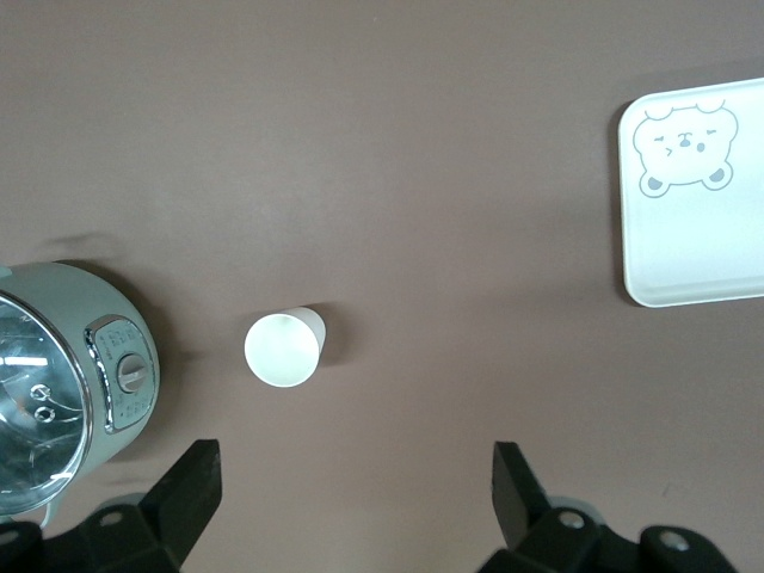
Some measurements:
Relative to the gripper, the cup seen at <284, 340> is on the left.
Moving straight along its axis, the tool tip reaches the level of the cup seen at <284, 340> after 11.7 inches.
